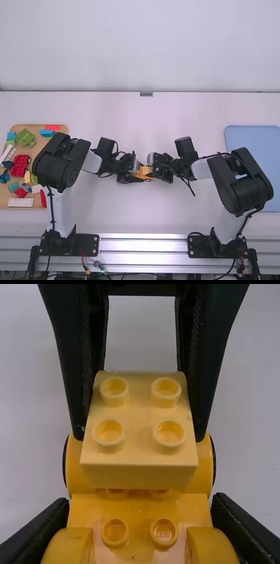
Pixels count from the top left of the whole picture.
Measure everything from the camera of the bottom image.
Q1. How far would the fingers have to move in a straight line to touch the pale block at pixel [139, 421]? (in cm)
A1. 4.3 cm

